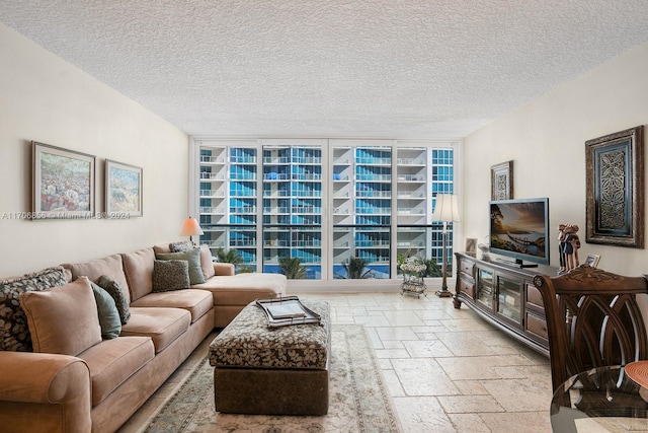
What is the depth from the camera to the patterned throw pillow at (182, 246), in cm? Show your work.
Edge pixels: (169, 248), (194, 244)
Physical size across the line of sight ≈ 31.3 cm
Size in the image = sqrt((194 - 169)^2 + (248 - 244)^2) = 25 px
Focal length ≈ 350 px
Depth = focal length * physical size / size in the image = 350 * 31.3 / 25 = 438.2 cm
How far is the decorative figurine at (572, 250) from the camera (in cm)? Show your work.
Edge pixels: (572, 224), (572, 269)
Physical size across the line of sight ≈ 37.6 cm
Size in the image = 269 - 224 = 45 px
Depth = focal length * physical size / size in the image = 350 * 37.6 / 45 = 292.4 cm
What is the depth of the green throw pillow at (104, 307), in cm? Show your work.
Edge pixels: (93, 282), (106, 339)
Physical size across the line of sight ≈ 40.0 cm
Size in the image = sqrt((106 - 93)^2 + (339 - 282)^2) = 58 px
Depth = focal length * physical size / size in the image = 350 * 40.0 / 58 = 241.4 cm
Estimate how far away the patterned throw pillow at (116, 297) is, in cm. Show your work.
Edge pixels: (102, 275), (128, 319)
Physical size across the line of sight ≈ 39.8 cm
Size in the image = sqrt((128 - 102)^2 + (319 - 275)^2) = 51 px
Depth = focal length * physical size / size in the image = 350 * 39.8 / 51 = 273.1 cm
